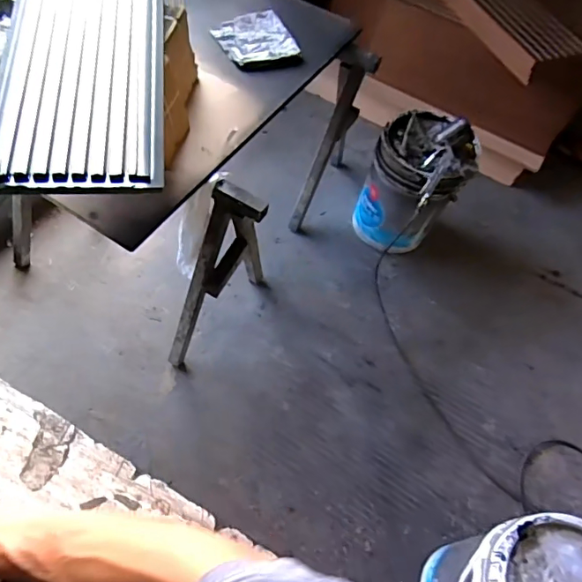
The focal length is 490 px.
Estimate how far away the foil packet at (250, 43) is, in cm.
131.5
